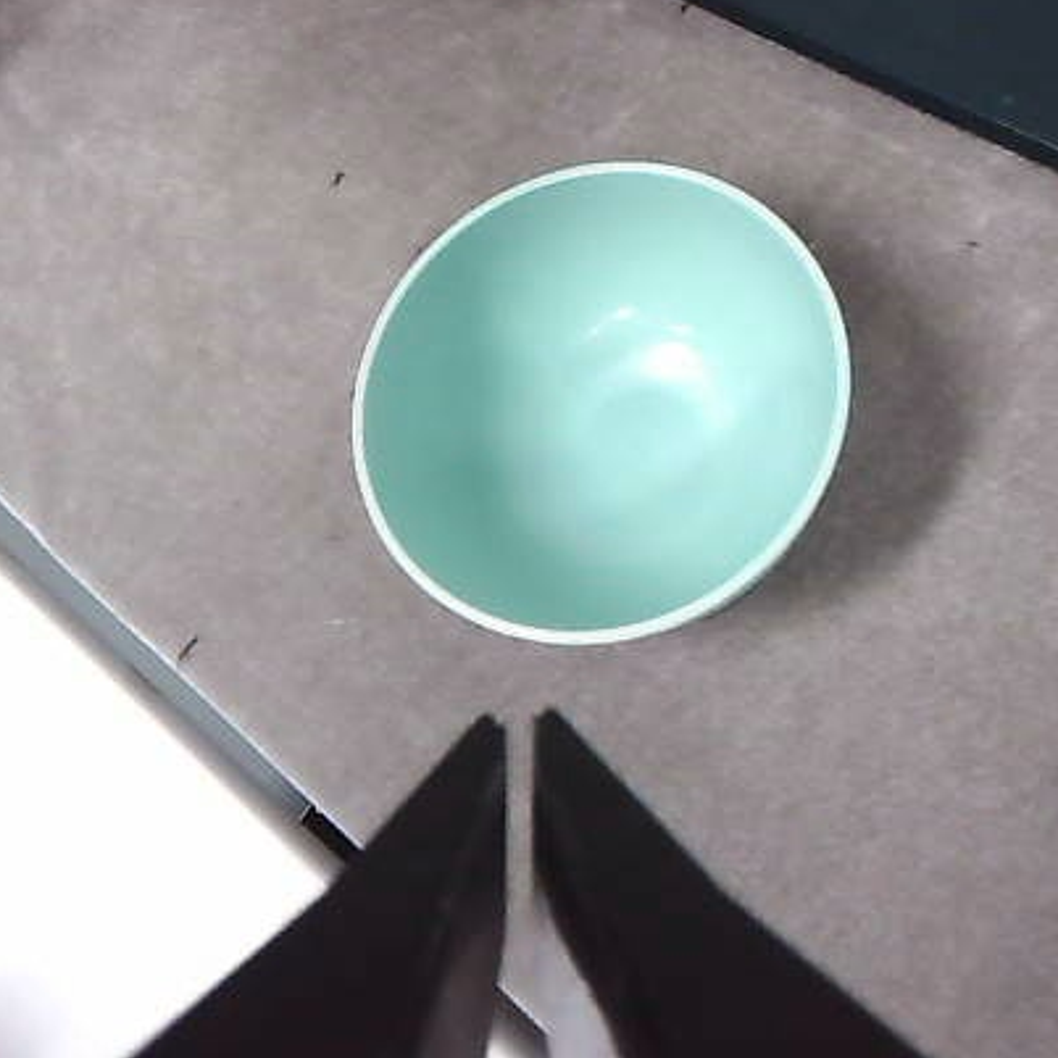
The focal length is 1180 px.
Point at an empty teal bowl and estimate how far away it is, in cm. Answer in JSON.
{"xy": [598, 401], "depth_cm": 33.3}
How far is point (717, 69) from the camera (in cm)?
35.7
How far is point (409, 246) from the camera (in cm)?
37.5
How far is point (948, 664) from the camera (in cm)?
28.6
